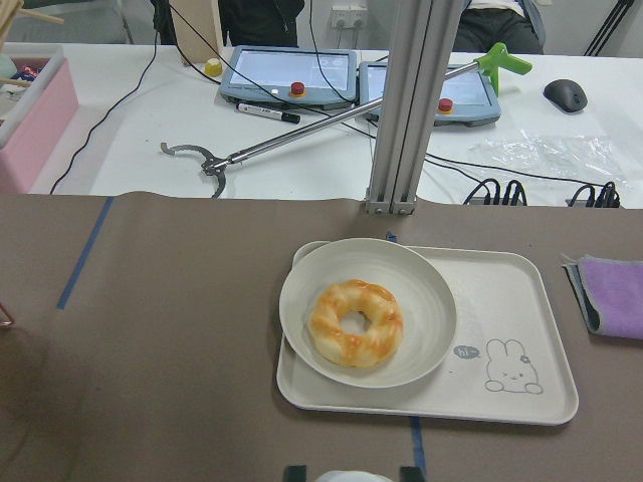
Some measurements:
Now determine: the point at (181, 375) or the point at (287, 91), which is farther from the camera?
the point at (287, 91)
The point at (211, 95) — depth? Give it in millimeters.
1058 mm
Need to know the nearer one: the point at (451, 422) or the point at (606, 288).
the point at (451, 422)
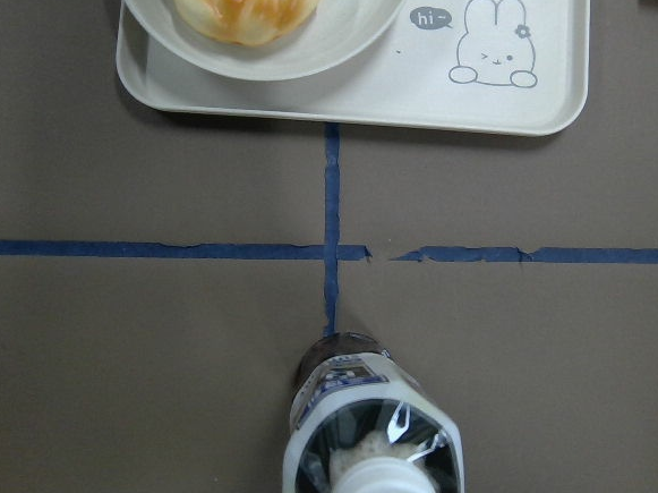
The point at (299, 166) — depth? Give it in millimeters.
353 mm
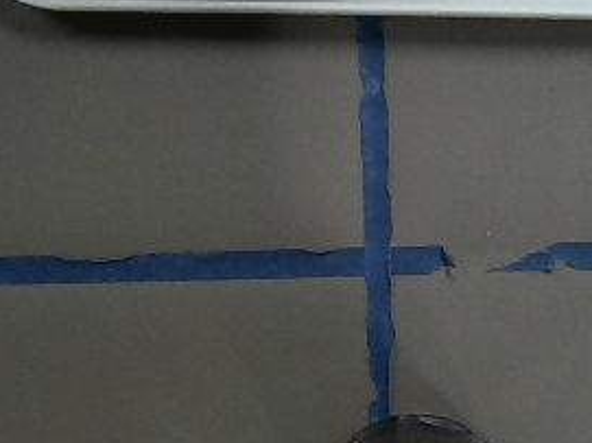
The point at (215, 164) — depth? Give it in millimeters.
360 mm
